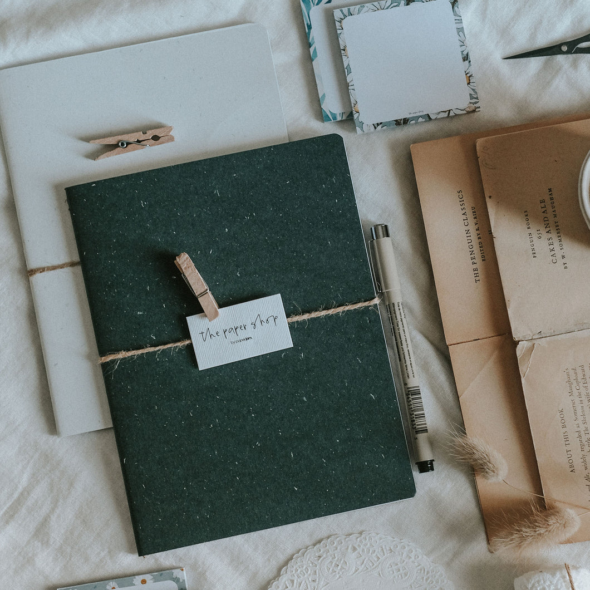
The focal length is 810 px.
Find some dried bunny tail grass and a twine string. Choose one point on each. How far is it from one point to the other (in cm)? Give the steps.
Dried bunny tail grass: at (536, 530), depth ≈ 43.9 cm
Twine string: at (289, 321), depth ≈ 43.7 cm
Difference across the image ≈ 17.4 cm
Depth difference = 43.9 - 43.7 = 0.2 cm
Total distance = √(difference across the image² + depth difference²) = √(17.4² + 0.2²) = 17.4 cm
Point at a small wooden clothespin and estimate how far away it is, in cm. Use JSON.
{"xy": [135, 141], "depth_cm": 44.3}
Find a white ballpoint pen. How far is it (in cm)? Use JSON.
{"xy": [401, 338], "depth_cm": 45.3}
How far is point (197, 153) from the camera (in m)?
0.447
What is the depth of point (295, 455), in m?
0.439
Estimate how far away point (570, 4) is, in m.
0.461
